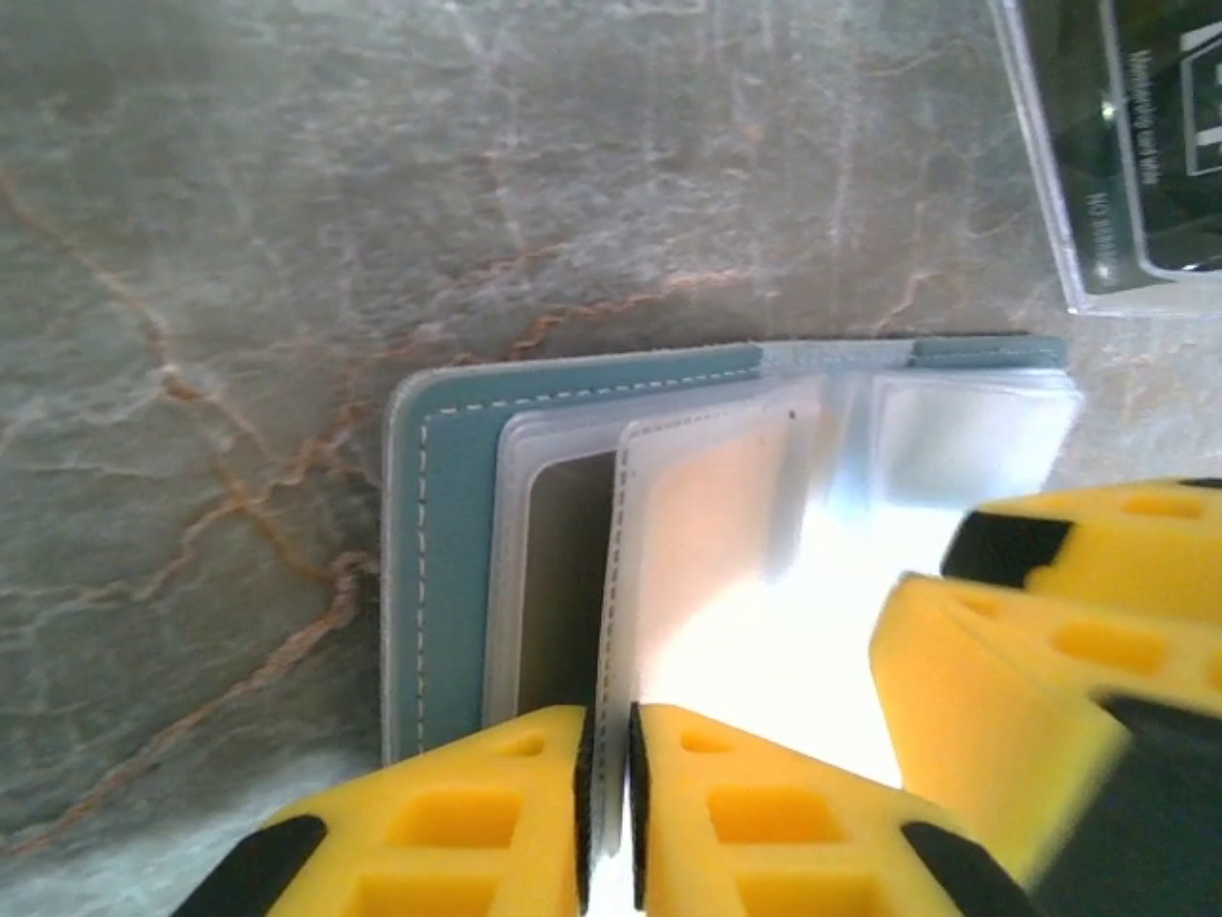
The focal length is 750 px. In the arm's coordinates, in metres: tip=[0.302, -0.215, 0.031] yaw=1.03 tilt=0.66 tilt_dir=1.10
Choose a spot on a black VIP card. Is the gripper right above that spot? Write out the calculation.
Black VIP card: pixel (1165, 46)
Going straight down, the gripper lands at: (527, 659)
Offset right in the image ≈ 0.111 m
Offset up in the image ≈ 0.081 m
Image right, in the arm's axes = (cos(yaw), sin(yaw)) = (cos(1.03), sin(1.03)) = (0.515, 0.857)
Image up, in the arm's axes = (-sin(yaw), cos(yaw)) = (-0.857, 0.515)
Move = offset right · image right + offset up · image up = 0.111 · (0.515, 0.857) + 0.081 · (-0.857, 0.515) = (-0.012, 0.137) m
Goal = tip + move = (0.302, -0.215) + (-0.012, 0.137) = (0.290, -0.078) m
Length of the move = √((-0.012)² + 0.137²) = 0.138 m
Lined up (within 0.02 m)? 0.138 ≥ 0.02, so no
